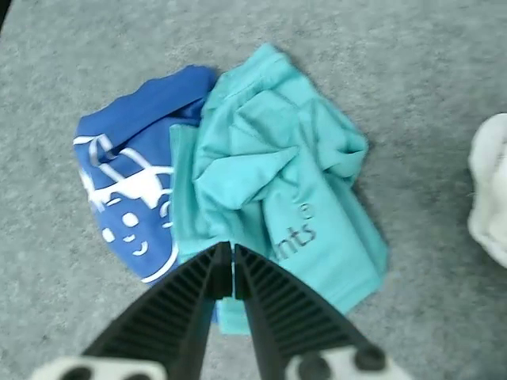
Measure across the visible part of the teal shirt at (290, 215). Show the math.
True span ≈ 18.0 cm
Opposite edges: (200, 124), (368, 294)
Span in pixels = √((368 − 200)² + (294 − 124)²) = 239 px
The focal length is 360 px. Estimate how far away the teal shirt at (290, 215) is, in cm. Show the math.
Distance from the camera = focal length × true span ÷ span in pixels = 360 × 18.0 ÷ 239 = 27.1 cm
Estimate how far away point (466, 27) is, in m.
0.29
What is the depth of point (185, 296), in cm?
10.1
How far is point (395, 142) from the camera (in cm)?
29.0
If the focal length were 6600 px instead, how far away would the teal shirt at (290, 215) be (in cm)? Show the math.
Distance from the camera = focal length × true span ÷ span in pixels = 6600 × 18.0 ÷ 239 = 497.1 cm
